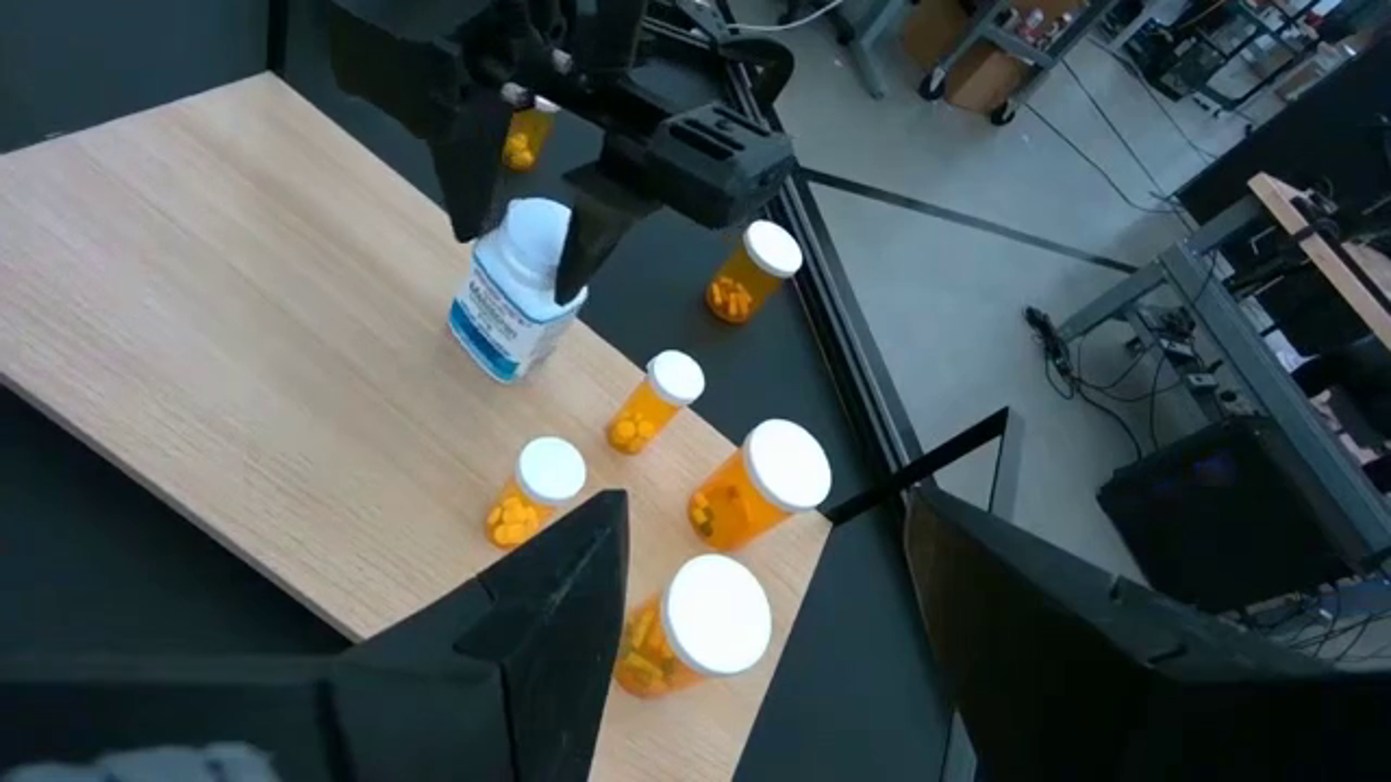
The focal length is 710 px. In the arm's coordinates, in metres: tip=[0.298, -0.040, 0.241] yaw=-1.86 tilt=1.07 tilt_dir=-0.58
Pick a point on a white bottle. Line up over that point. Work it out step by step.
White bottle: at (509, 322)
Going straight down, the gripper lands at: (463, 744)
Gap right in the image ≈ -0.024 m, ignoring height (the point only appears right of the landing spot because of the viewpoint)
Gap up in the image ≈ 0.159 m
Image right, in the arm's axes = (cos(yaw), sin(yaw)) = (cos(-1.86), sin(-1.86)) = (-0.285, -0.958)
Image up, in the arm's axes = (-sin(yaw), cos(yaw)) = (0.958, -0.285)
Move = gap right × image right + gap up × image up = -0.024 × (-0.285, -0.958) + 0.159 × (0.958, -0.285) = (0.159, -0.022) m
New position = tip + move = (0.298, -0.040) + (0.159, -0.022) = (0.457, -0.062) m
Distance to move = √(0.159² + (-0.022)²) = 0.161 m
Lined up before moving (within 0.02 m)? 0.161 ≥ 0.02, so no
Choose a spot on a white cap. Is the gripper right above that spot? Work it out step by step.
White cap: at (718, 615)
Going straight down, the gripper lands at: (463, 744)
Gap right in the image ≈ 0.071 m
Gap up in the image ≈ 0.041 m
Image right, in the arm's axes = (cos(yaw), sin(yaw)) = (cos(-1.86), sin(-1.86)) = (-0.285, -0.958)
Image up, in the arm's axes = (-sin(yaw), cos(yaw)) = (0.958, -0.285)
Move = gap right × image right + gap up × image up = 0.071 × (-0.285, -0.958) + 0.041 × (0.958, -0.285) = (0.019, -0.080) m
New position = tip + move = (0.298, -0.040) + (0.019, -0.080) = (0.317, -0.120) m
Distance to move = √(0.019² + (-0.080)²) = 0.082 m
Lined up (within 0.02 m)? 0.082 ≥ 0.02, so no
